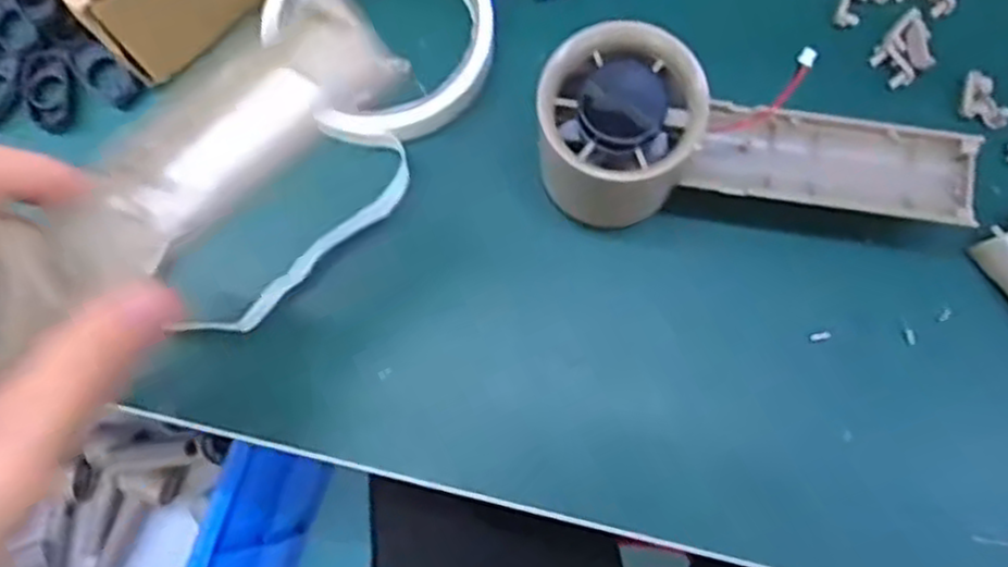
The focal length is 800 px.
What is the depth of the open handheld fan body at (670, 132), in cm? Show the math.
Opposite edges: (538, 144), (983, 138)
Physical size: about 16.3 cm
Apparent size = sqrt((983 - 538)^2 + (144 - 138)^2) = 445 px
Depth = focal length * physical size / apparent size = 800 * 16.3 / 445 = 29.3 cm
